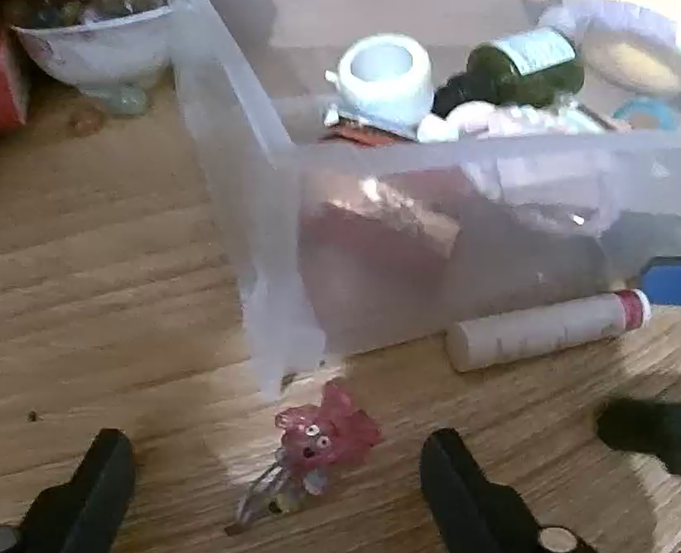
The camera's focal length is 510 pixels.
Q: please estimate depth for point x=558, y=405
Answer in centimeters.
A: Approximately 14.7 cm
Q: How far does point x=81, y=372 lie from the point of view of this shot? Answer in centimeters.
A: Approximately 13.3 cm
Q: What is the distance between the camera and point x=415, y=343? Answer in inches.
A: Approximately 6.2 in
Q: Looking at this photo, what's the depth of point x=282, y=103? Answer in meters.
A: Approximately 0.241 m
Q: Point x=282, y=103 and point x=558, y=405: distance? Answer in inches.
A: Approximately 7.3 in
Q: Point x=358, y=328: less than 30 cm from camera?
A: Yes
